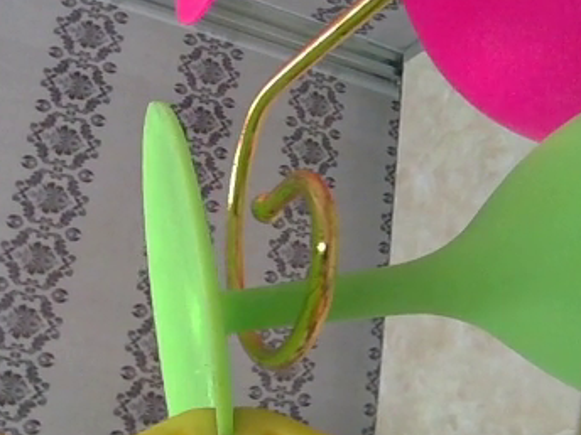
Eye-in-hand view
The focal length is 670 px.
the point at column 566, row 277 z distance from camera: 12.0 centimeters
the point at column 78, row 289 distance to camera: 62.0 centimeters
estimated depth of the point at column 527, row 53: 19.5 centimeters
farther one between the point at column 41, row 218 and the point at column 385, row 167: the point at column 385, row 167
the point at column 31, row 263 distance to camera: 60.4 centimeters
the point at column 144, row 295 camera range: 64.8 centimeters
